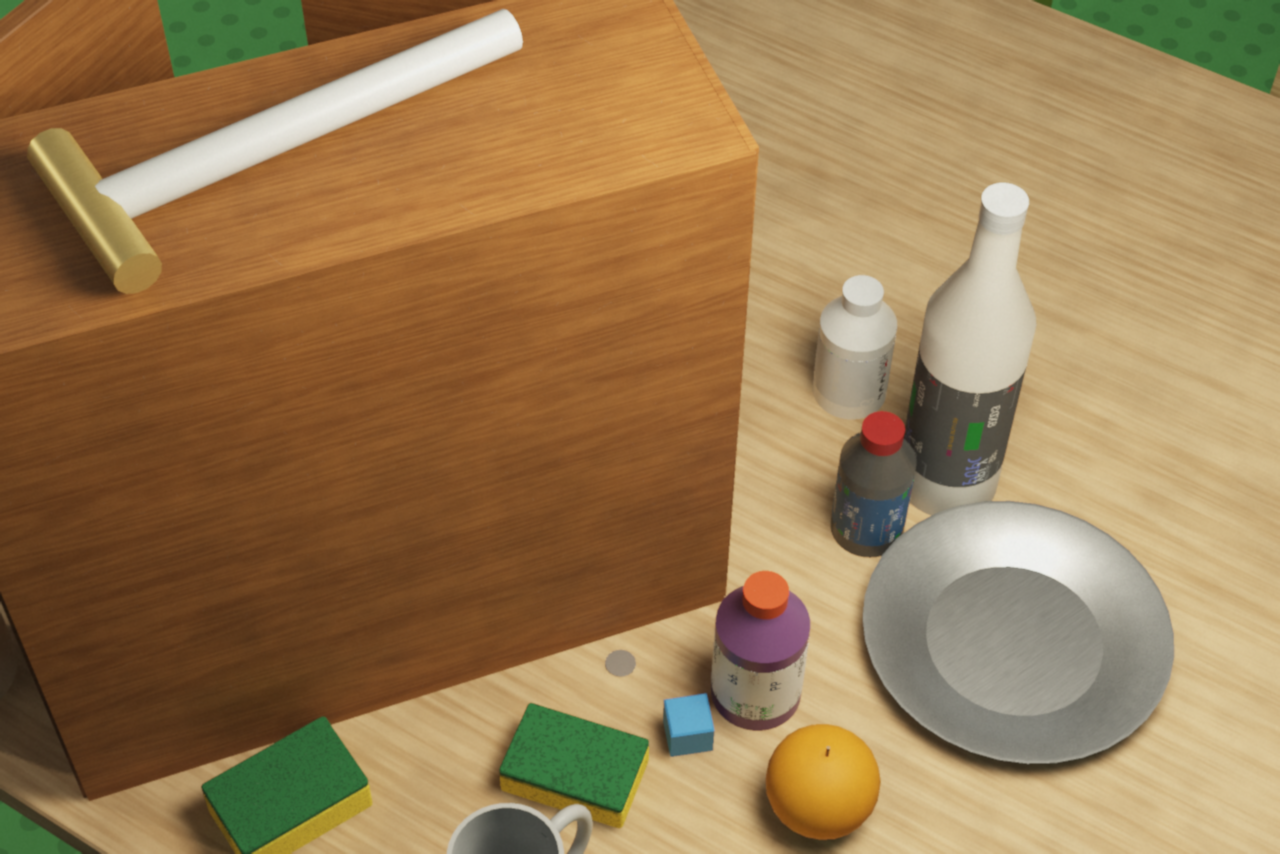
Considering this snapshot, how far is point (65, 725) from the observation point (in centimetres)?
132.7

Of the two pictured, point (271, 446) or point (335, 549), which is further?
point (335, 549)

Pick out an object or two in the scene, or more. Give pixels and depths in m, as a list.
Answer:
- sponge (288, 792): 1.370 m

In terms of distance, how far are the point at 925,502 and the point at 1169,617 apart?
0.640 ft

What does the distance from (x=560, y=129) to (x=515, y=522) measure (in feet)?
0.948

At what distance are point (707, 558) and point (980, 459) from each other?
214 mm

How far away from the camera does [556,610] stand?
1436mm

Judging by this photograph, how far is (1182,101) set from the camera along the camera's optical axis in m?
1.836

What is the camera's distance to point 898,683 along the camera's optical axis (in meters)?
1.445

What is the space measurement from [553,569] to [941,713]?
0.288 metres

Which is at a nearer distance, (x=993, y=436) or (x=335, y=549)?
(x=335, y=549)

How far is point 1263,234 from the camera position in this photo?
1.737 metres

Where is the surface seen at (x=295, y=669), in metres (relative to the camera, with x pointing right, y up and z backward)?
(-0.228, -0.160, -1.374)

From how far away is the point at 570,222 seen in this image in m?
1.141

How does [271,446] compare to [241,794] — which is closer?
[271,446]

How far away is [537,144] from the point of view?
3.794 feet

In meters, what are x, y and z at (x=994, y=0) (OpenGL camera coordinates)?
(0.327, 0.393, -1.917)

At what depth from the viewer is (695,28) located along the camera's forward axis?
74.40 inches
